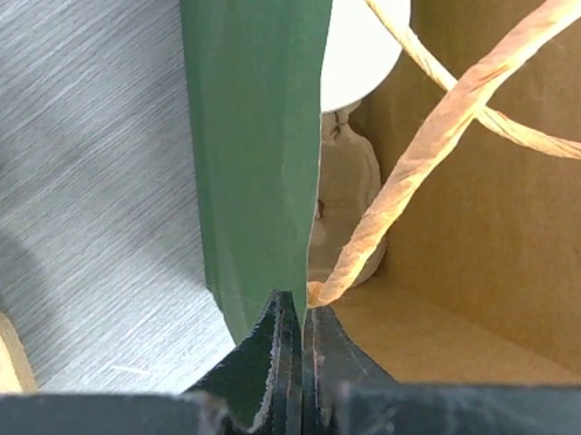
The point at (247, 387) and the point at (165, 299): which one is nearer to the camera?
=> point at (247, 387)
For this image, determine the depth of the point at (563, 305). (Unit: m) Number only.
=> 0.226
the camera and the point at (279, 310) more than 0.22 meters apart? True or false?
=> False.
